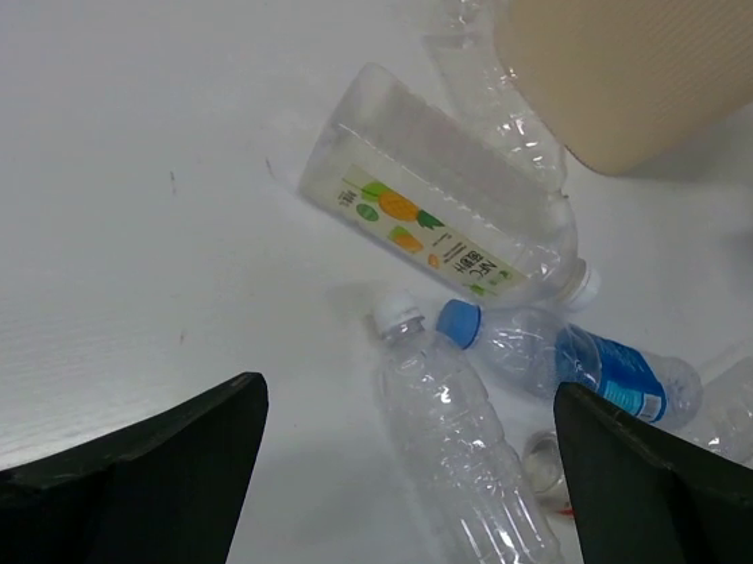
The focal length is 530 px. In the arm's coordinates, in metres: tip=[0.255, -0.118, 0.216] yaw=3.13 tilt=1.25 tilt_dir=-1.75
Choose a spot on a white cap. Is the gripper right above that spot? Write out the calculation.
White cap: pixel (397, 306)
Where the gripper would land: (274, 451)
Offset right in the picture ≈ 0.061 m
Offset up in the picture ≈ 0.091 m
Picture right, in the arm's axes = (cos(yaw), sin(yaw)) = (cos(3.13), sin(3.13)) = (-1.000, 0.012)
Picture up, in the arm's axes = (-sin(yaw), cos(yaw)) = (-0.012, -1.000)
Move = offset right × picture right + offset up × picture up = 0.061 × (-1.000, 0.012) + 0.091 × (-0.012, -1.000) = (-0.062, -0.090) m
New position = tip + move = (0.255, -0.118) + (-0.062, -0.090) = (0.193, -0.208) m
Distance to move = √((-0.062)² + (-0.090)²) = 0.109 m
Lined up (within 0.02 m)? 0.109 ≥ 0.02, so no
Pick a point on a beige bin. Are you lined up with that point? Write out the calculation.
Beige bin: pixel (622, 77)
Where the gripper would land: (274, 451)
Offset right in the picture ≈ 0.226 m
Offset up in the picture ≈ 0.295 m
Picture right, in the arm's axes = (cos(yaw), sin(yaw)) = (cos(3.13), sin(3.13)) = (-1.000, 0.012)
Picture up, in the arm's axes = (-sin(yaw), cos(yaw)) = (-0.012, -1.000)
Move = offset right × picture right + offset up × picture up = 0.226 × (-1.000, 0.012) + 0.295 × (-0.012, -1.000) = (-0.230, -0.292) m
New position = tip + move = (0.255, -0.118) + (-0.230, -0.292) = (0.025, -0.410) m
Distance to move = √((-0.230)² + (-0.292)²) = 0.372 m
Lined up (within 0.02 m)? 0.372 ≥ 0.02, so no
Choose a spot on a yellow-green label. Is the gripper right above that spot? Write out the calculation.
Yellow-green label: pixel (382, 212)
Where the gripper would land: (274, 451)
Offset right in the picture ≈ 0.047 m
Offset up in the picture ≈ 0.154 m
Picture right, in the arm's axes = (cos(yaw), sin(yaw)) = (cos(3.13), sin(3.13)) = (-1.000, 0.012)
Picture up, in the arm's axes = (-sin(yaw), cos(yaw)) = (-0.012, -1.000)
Move = offset right × picture right + offset up × picture up = 0.047 × (-1.000, 0.012) + 0.154 × (-0.012, -1.000) = (-0.049, -0.153) m
New position = tip + move = (0.255, -0.118) + (-0.049, -0.153) = (0.206, -0.271) m
Distance to move = √((-0.049)² + (-0.153)²) = 0.161 m
Lined up (within 0.02 m)? 0.161 ≥ 0.02, so no
